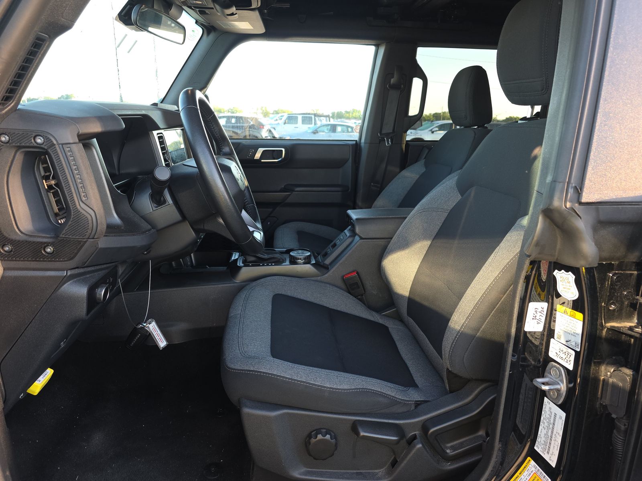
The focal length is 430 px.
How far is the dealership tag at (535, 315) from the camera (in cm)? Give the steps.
Opposite edges: (538, 302), (533, 331)
Real span: about 4.7 cm
Span in pixels = sqrt((538 - 533)^2 + (331 - 302)^2) = 29 px
Distance = focal length * real span / span in pixels = 430 * 4.7 / 29 = 69.7 cm
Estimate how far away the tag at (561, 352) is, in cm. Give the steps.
Opposite edges: (550, 339), (572, 369)
Real span: about 5.6 cm
Span in pixels = sqrt((572 - 550)^2 + (369 - 339)^2) = 37 px
Distance = focal length * real span / span in pixels = 430 * 5.6 / 37 = 65.1 cm
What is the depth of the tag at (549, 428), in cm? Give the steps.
Opposite edges: (544, 397), (554, 466)
Real span: about 11.1 cm
Span in pixels = sqrt((554 - 544)^2 + (466 - 397)^2) = 70 px
Distance = focal length * real span / span in pixels = 430 * 11.1 / 70 = 68.2 cm
